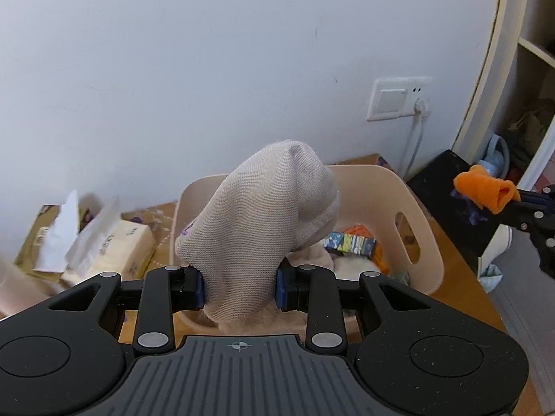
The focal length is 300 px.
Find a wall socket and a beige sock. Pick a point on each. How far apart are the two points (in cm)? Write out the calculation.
Wall socket: pixel (399, 97), depth ≈ 50.4 cm
Beige sock: pixel (261, 225), depth ≈ 11.3 cm
Offset across the image ≈ 35.6 cm
Depth offset = 50.4 - 11.3 = 39.1 cm
Distance = √(offset across the image² + depth offset²) = √(35.6² + 39.1²) = 52.9 cm
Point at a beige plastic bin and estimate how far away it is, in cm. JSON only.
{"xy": [419, 241], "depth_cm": 32.1}
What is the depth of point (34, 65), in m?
0.277
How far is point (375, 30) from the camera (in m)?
0.395
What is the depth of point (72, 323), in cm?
6.0
